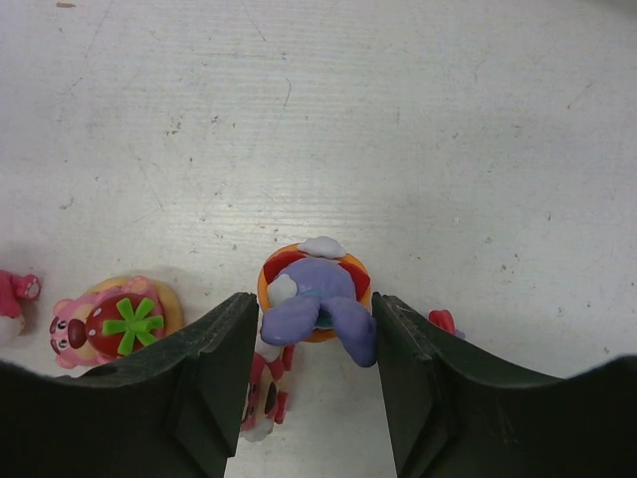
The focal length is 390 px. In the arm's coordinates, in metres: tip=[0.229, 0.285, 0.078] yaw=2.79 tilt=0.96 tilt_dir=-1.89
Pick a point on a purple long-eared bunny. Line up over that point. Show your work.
Purple long-eared bunny: at (313, 293)
Where the gripper would land: (308, 287)
Offset right in the image ≈ 0.001 m
Offset up in the image ≈ -0.003 m
Image right, in the arm's axes = (cos(yaw), sin(yaw)) = (cos(2.79), sin(2.79)) = (-0.939, 0.344)
Image up, in the arm's axes = (-sin(yaw), cos(yaw)) = (-0.344, -0.939)
Move = offset right × image right + offset up × image up = 0.001 × (-0.939, 0.344) + (-0.003) × (-0.344, -0.939) = (0.000, 0.003) m
Target = tip + move = (0.229, 0.285) + (0.000, 0.003) = (0.229, 0.288) m
Distance to move = √(0.000² + 0.003²) = 0.003 m
Already lined up (within 0.02 m)? 0.003 < 0.02, so yes
